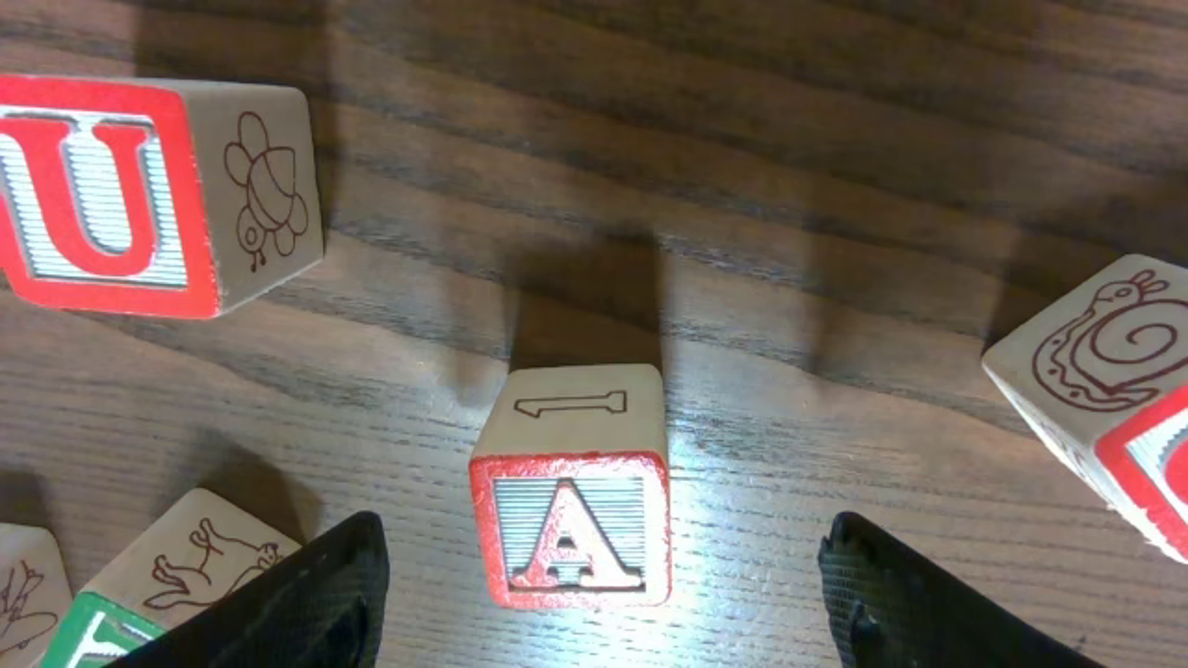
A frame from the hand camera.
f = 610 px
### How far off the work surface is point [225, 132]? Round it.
Its height is 1 inch.

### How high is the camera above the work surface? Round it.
It's 4 inches up.

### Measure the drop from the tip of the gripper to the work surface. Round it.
I'd estimate 1 inch.

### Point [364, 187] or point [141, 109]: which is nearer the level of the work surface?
It's point [364, 187].

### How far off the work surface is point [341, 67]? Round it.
Its height is 0 inches.

